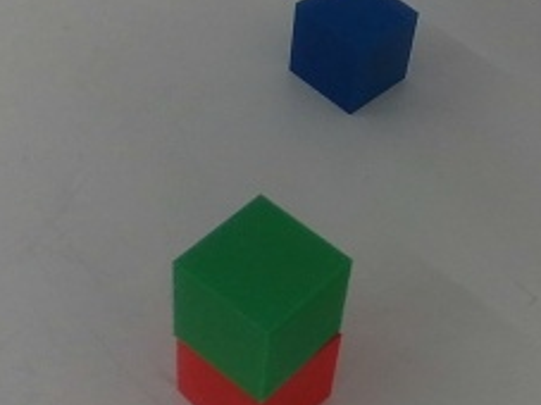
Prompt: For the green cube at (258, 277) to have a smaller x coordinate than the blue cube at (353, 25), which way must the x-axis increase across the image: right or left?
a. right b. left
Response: a

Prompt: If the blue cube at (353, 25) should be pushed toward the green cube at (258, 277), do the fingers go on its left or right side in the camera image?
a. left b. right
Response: b

